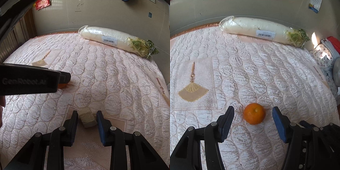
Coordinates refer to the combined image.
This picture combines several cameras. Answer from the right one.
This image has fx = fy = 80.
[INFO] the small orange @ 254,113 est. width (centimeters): 3.3
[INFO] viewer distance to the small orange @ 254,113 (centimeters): 11.6
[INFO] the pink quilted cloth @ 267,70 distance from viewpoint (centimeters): 18.8
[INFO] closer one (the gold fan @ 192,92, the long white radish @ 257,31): gold fan
